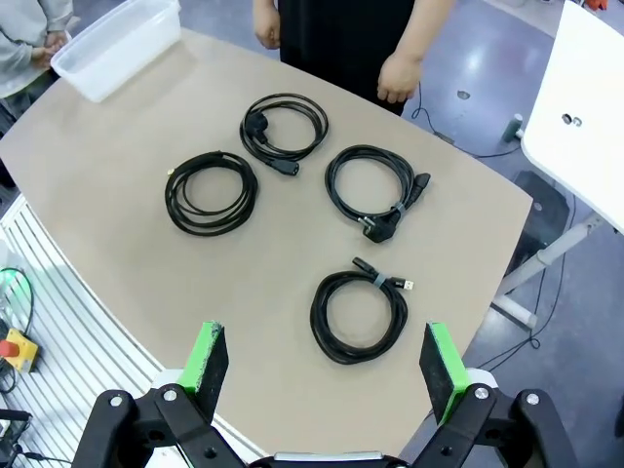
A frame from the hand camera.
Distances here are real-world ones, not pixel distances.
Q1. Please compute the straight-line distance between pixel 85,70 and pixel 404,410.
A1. 0.880 m

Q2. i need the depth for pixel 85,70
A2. 0.585 m

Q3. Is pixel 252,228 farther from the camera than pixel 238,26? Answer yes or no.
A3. no

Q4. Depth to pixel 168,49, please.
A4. 0.757 m

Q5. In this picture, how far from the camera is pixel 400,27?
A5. 0.656 m

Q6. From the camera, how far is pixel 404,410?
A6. 0.435 m

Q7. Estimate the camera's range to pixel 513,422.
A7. 0.080 m

